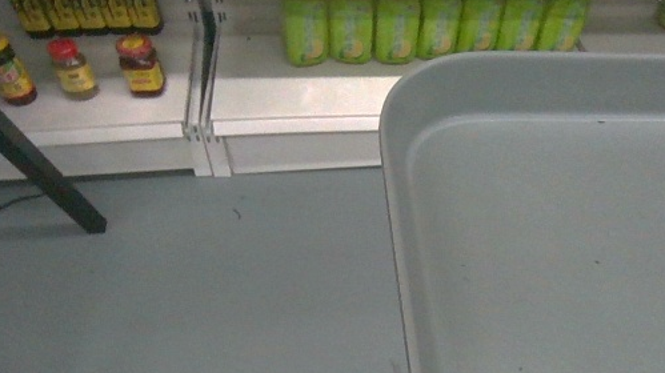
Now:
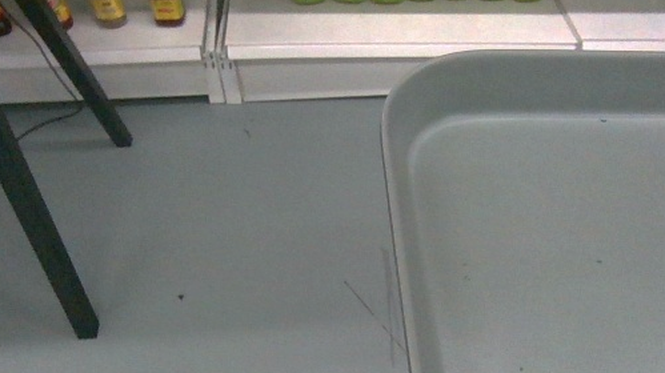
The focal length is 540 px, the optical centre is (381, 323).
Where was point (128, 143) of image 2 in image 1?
[101, 228]
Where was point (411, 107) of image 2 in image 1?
moved
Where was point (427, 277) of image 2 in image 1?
moved
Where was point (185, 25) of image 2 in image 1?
[166, 96]
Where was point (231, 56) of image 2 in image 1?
[217, 132]
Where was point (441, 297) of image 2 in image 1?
moved
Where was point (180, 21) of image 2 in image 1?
[160, 92]
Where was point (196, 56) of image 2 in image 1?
[178, 133]
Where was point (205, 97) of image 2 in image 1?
[190, 171]
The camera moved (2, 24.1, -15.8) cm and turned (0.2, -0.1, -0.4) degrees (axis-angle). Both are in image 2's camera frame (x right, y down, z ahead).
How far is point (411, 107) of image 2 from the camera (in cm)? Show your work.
Match in image 1: it moved, so can't triangulate
Depth ≈ 15.8 cm
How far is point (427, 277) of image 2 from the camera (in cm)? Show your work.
Match in image 1: it moved, so can't triangulate
Depth ≈ 13.2 cm
